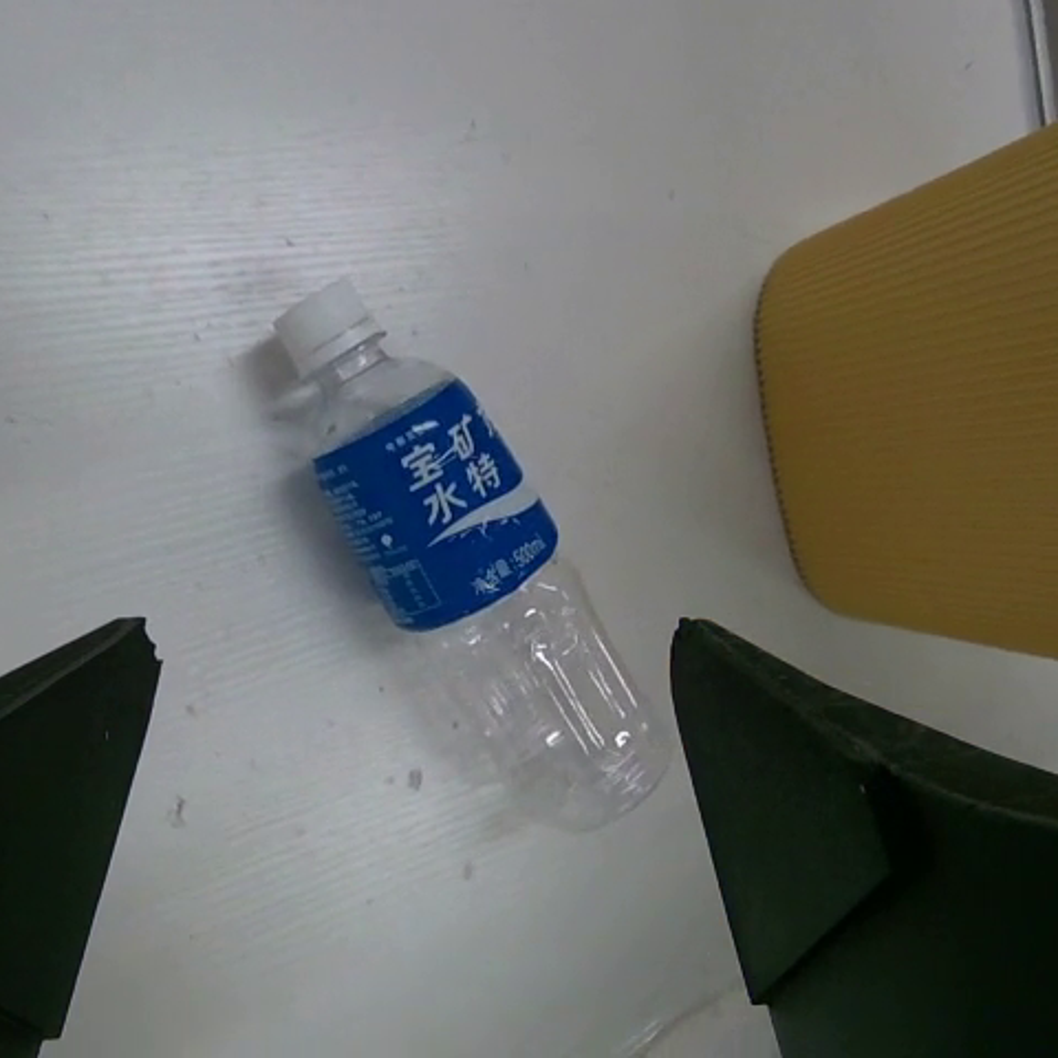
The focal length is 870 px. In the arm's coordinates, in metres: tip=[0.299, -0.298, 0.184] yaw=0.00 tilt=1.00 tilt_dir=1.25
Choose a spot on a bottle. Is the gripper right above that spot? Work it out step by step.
Bottle: pixel (452, 538)
Where the gripper would land: (215, 604)
Error right in the image ≈ 0.062 m
Error up in the image ≈ 0.021 m
Image right, in the arm's axes = (cos(yaw), sin(yaw)) = (cos(0.00), sin(0.00)) = (1.000, 0.000)
Image up, in the arm's axes = (-sin(yaw), cos(yaw)) = (0.000, 1.000)
Move = error right × image right + error up × image up = 0.062 × (1.000, 0.000) + 0.021 × (0.000, 1.000) = (0.062, 0.021) m
New position = tip + move = (0.299, -0.298) + (0.062, 0.021) = (0.361, -0.277) m
Distance to move = √(0.062² + 0.021²) = 0.065 m
Lined up (within 0.02 m)? 0.065 ≥ 0.02, so no
